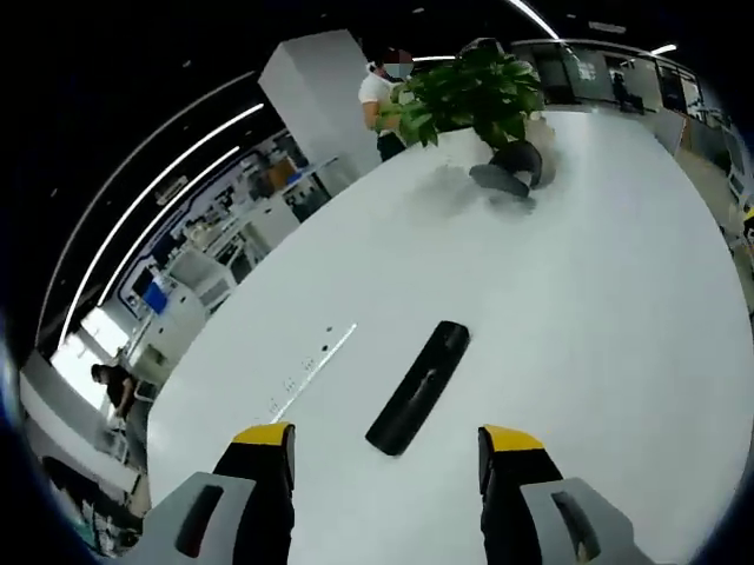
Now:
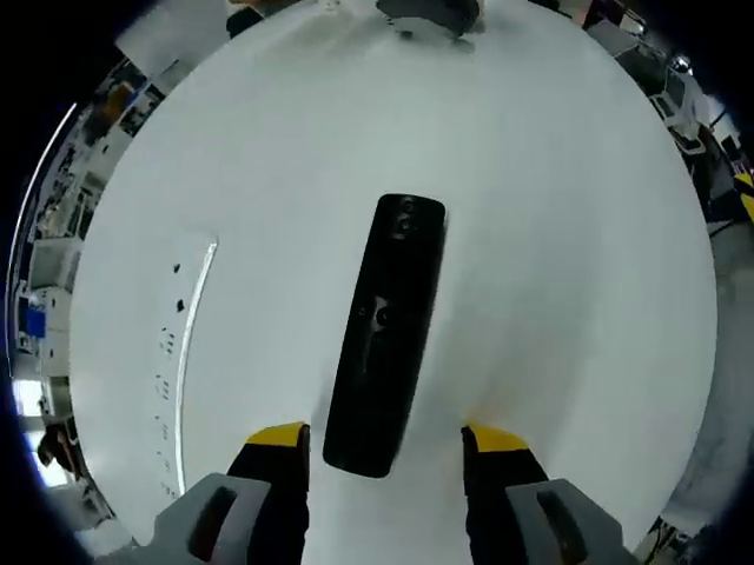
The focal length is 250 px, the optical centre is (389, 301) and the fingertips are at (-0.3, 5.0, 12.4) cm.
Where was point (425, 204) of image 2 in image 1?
[458, 326]
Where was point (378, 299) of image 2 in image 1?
[430, 369]
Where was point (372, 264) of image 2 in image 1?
[425, 356]
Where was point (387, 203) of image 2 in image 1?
[440, 322]
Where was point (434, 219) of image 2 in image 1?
[460, 334]
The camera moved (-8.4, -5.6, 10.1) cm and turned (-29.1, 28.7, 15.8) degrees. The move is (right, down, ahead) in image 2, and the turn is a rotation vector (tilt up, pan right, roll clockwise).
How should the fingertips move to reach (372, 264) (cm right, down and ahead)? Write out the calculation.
Same point in image 1: (425, 356)
Lens distortion: small
With the camera's turn undone = (425, 356) rotated by (29.1, -28.7, -15.8) degrees = (289, 230)
Parallax in x = 289 − 372 = -83 px
Pixels from centre = 289 − 389 = -100 px
Depth = (focal length × move right − pixels from centre × move ahead) / parallax = (250 × (-8.4) − (-100) × 10.1) / (-83) = (-2100 − (-1010)) / (-83) = -1090 / (-83) = 13.1 cm
Right of the camera = (x − centre x) × depth / focal length = (372 − 389) × 13.1 / 250 = -0.9 cm
Down from the camera = (y − centre y) × depth / focal length = (264 − 301) × 13.1 / 250 = -1.9 cm
From the fingertips = (right, down, depth) − fingertips = (-0.9, -1.9, 13.1) − (-0.3, 5.0, 12.4) = (-0.6, -6.9, 0.7) cm
Between the fingers? no
